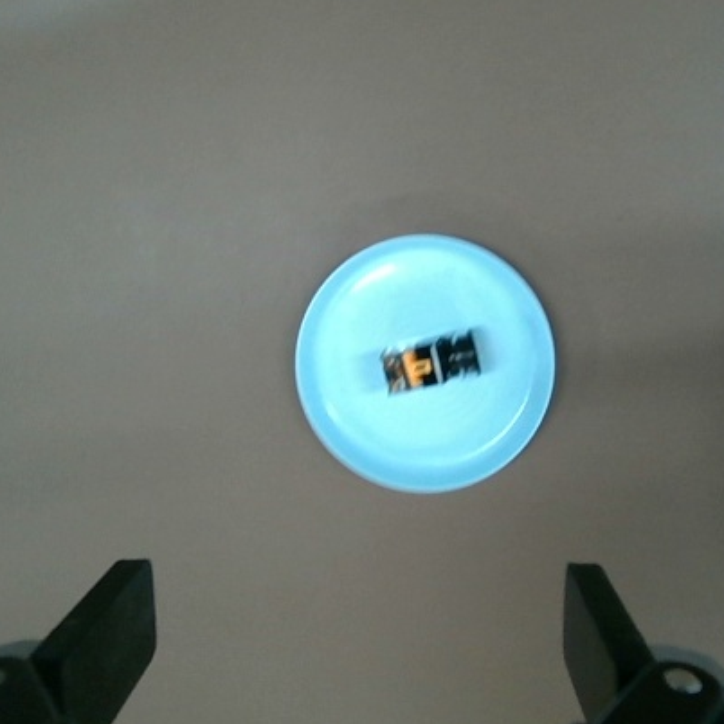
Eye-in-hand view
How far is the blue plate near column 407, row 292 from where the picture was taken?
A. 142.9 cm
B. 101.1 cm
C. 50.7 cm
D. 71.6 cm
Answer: C.
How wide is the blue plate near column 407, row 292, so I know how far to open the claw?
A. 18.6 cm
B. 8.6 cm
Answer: A.
